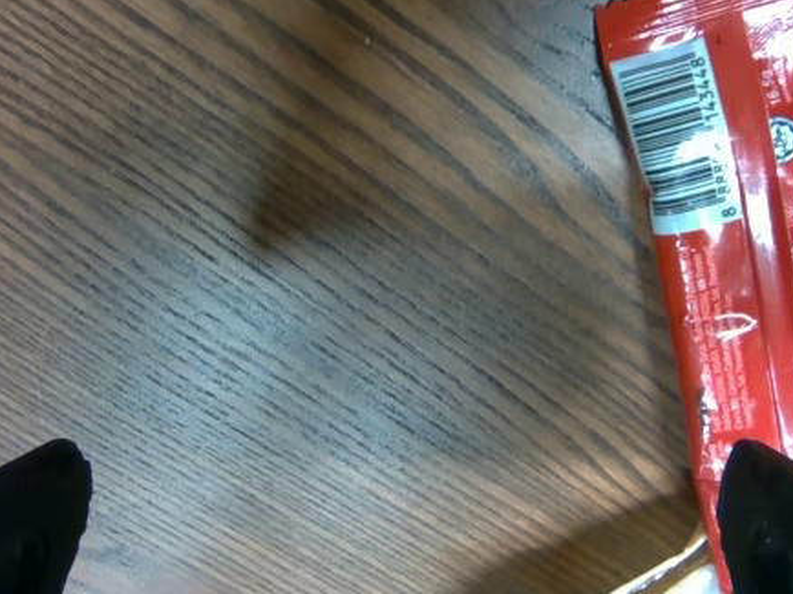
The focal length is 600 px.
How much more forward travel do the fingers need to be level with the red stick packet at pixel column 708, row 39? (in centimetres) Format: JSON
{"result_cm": 3.7}
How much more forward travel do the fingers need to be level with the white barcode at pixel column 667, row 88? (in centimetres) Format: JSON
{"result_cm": 3.6}
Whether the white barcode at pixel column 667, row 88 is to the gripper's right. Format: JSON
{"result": true}
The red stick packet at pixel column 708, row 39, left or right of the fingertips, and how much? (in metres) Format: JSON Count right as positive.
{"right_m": 0.054}
